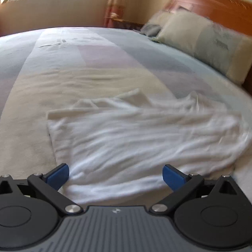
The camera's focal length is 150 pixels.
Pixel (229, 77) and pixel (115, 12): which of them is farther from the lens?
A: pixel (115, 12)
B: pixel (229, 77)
A
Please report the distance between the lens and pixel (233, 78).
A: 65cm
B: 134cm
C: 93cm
A
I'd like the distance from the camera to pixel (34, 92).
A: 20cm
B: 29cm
B
